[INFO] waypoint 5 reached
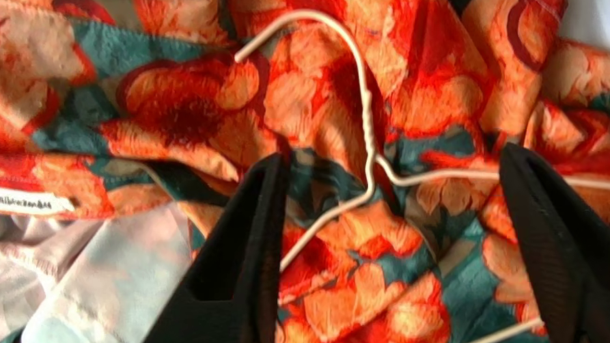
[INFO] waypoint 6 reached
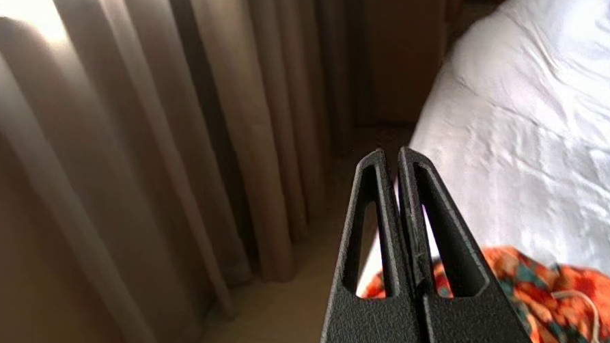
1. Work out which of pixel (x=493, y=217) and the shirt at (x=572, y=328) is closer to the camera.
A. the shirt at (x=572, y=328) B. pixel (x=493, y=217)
A
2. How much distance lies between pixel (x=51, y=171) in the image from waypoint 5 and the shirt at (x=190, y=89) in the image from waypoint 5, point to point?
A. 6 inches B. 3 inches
B
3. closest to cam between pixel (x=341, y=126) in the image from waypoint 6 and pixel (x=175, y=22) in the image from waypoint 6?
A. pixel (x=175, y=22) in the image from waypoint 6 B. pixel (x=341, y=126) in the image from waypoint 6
A
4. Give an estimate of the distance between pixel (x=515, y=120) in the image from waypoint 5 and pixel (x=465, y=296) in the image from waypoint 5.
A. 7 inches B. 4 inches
B
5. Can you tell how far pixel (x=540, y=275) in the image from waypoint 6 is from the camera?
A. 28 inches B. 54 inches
A
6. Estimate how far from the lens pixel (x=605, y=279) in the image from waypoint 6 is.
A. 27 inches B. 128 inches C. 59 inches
A
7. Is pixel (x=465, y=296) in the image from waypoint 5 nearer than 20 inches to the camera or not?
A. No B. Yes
B
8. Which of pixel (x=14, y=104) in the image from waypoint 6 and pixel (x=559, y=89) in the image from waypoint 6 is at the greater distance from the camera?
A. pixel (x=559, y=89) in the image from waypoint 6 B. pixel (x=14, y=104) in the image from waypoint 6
A
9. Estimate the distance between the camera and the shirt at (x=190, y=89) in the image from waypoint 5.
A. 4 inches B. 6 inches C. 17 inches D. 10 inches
D
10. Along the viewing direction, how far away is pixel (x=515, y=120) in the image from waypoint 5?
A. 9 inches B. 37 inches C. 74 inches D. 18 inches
A
